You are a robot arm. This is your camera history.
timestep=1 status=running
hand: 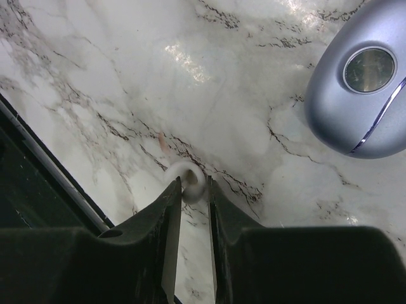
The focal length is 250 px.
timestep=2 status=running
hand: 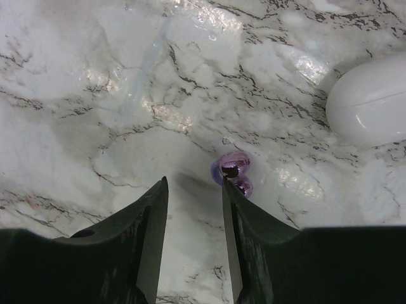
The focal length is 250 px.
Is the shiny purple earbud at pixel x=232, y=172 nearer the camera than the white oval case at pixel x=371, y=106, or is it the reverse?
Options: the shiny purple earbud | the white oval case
the white oval case
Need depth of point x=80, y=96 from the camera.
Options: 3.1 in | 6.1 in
6.1 in
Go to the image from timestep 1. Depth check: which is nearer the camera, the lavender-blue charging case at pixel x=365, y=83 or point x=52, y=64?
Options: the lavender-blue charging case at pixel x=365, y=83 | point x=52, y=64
the lavender-blue charging case at pixel x=365, y=83
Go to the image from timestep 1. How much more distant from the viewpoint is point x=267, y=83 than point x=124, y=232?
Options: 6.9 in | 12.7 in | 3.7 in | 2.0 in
2.0 in
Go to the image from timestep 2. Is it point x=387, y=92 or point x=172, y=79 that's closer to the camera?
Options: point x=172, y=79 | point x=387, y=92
point x=387, y=92
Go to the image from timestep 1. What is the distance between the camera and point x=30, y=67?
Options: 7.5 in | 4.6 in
7.5 in
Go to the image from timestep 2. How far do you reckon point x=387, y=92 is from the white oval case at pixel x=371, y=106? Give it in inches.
0.3 in
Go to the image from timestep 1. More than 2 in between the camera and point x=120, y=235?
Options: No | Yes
Yes
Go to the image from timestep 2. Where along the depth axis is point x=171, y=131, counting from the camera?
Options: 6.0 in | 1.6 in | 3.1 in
6.0 in
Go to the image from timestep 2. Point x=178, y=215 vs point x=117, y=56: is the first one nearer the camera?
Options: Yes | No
No
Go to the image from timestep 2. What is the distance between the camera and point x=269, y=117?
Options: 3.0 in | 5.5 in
5.5 in
